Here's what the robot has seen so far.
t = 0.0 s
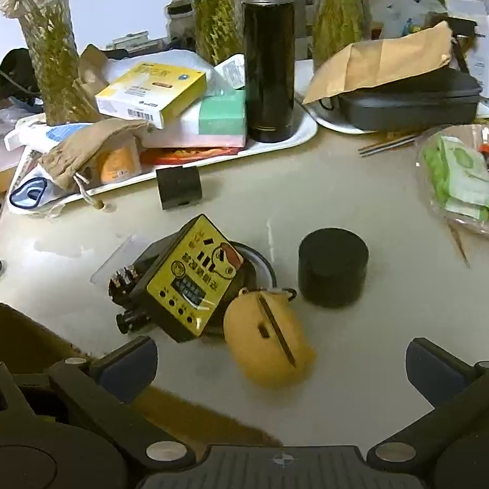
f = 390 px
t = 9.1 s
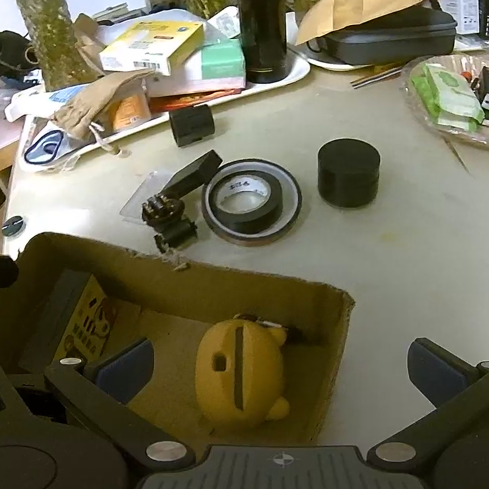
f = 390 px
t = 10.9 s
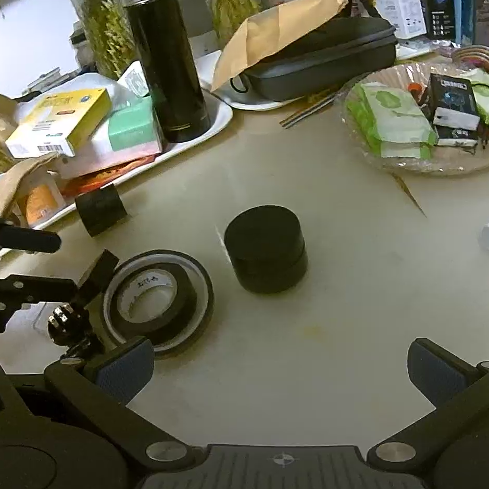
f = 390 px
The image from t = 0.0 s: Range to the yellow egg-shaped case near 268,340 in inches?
Around 10.0 inches.
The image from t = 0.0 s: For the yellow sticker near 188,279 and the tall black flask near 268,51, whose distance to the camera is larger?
The tall black flask.
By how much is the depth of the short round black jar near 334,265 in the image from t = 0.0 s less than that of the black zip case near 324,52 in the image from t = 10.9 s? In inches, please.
5.0 inches.
